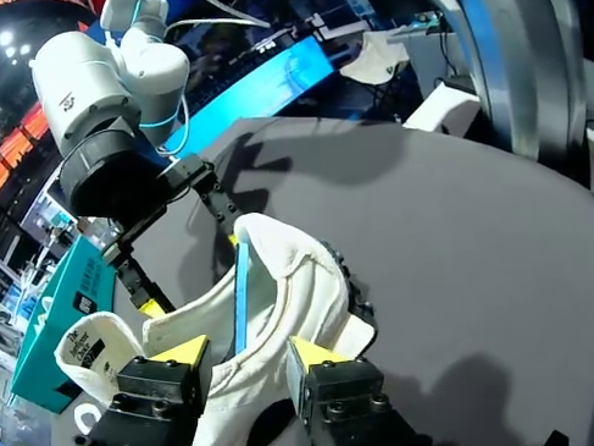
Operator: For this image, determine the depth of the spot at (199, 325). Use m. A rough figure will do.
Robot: Maybe 0.18 m.
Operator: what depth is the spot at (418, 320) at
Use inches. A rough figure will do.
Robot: Looks like 7 in.
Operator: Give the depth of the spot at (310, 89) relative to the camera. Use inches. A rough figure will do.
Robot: It's roughly 117 in from the lens.
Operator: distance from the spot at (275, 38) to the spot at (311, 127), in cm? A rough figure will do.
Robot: Roughly 354 cm.
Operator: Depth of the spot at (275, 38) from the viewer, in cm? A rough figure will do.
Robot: It's 302 cm away.
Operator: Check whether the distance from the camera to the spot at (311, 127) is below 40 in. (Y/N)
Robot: Y
